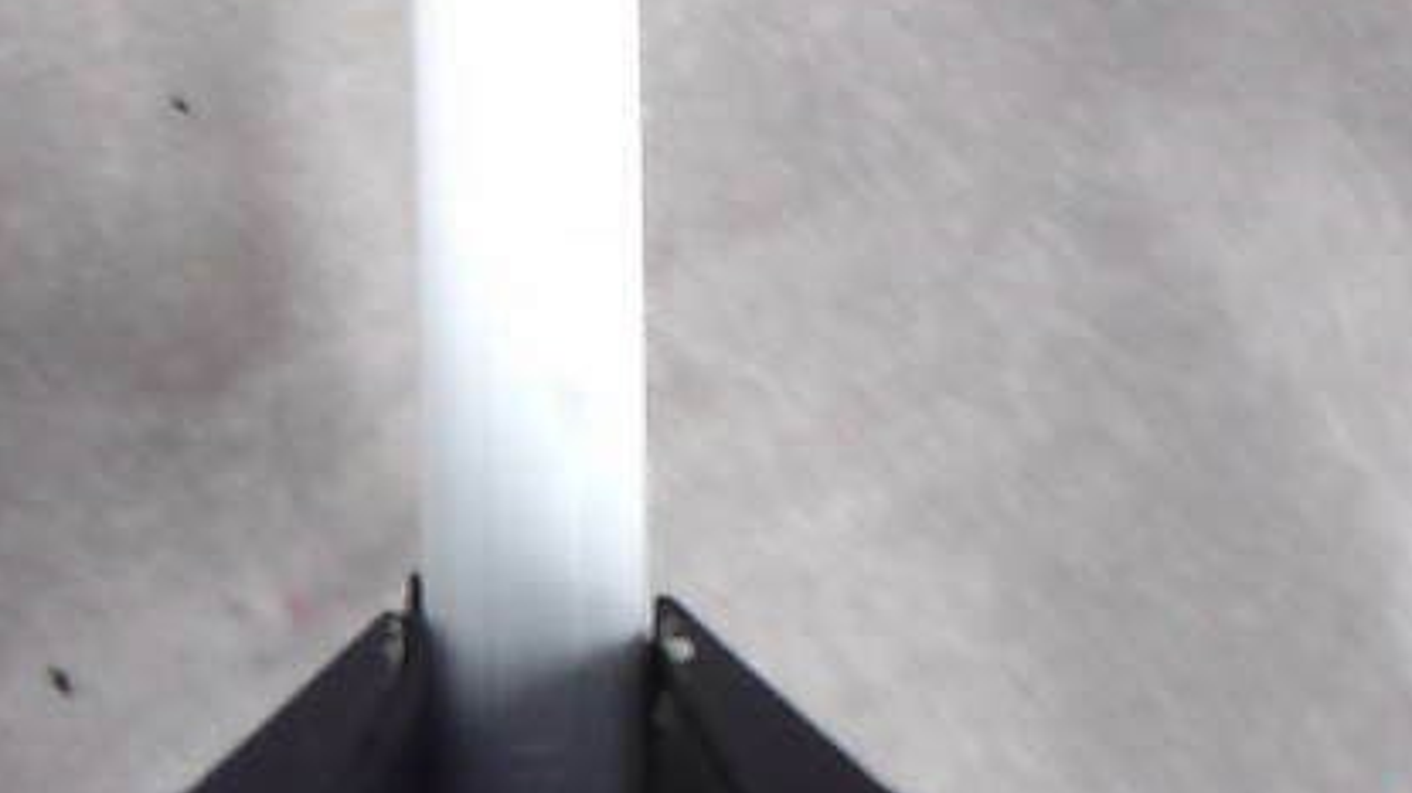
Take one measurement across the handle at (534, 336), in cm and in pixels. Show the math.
Physical span ≈ 1.7 cm
Edges: (420, 338), (641, 335)
Span in pixels = sqrt((641 - 420)^2 + (338 - 335)^2) = 221 px
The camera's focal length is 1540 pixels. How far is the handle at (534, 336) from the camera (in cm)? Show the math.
Depth = focal length * physical span / span in pixels = 1540 * 1.7 / 221 = 11.8 cm
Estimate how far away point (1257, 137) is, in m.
0.389
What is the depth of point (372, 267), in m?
0.321
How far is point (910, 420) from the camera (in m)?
0.337
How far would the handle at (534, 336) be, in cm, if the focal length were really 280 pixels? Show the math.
Depth = focal length * physical span / span in pixels = 280 * 1.7 / 221 = 2.2 cm
